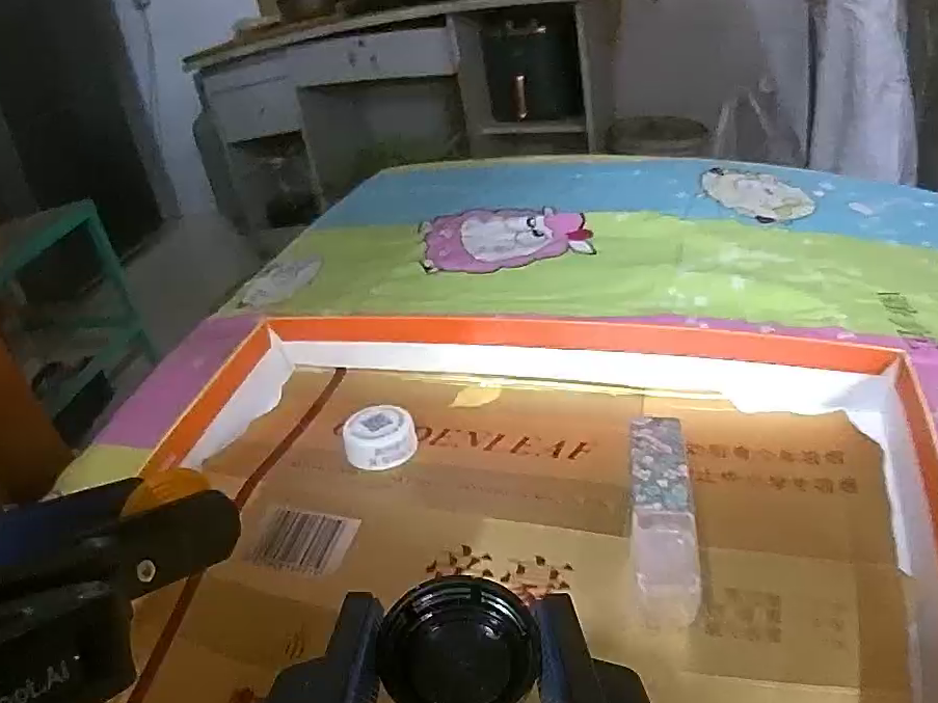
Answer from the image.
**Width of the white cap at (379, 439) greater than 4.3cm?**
No

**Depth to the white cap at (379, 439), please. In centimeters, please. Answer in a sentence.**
From where the picture was taken, the white cap at (379, 439) is about 25.3cm away.

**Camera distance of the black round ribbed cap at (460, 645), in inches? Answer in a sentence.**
In this image, the depth of the black round ribbed cap at (460, 645) is roughly 4.6in.

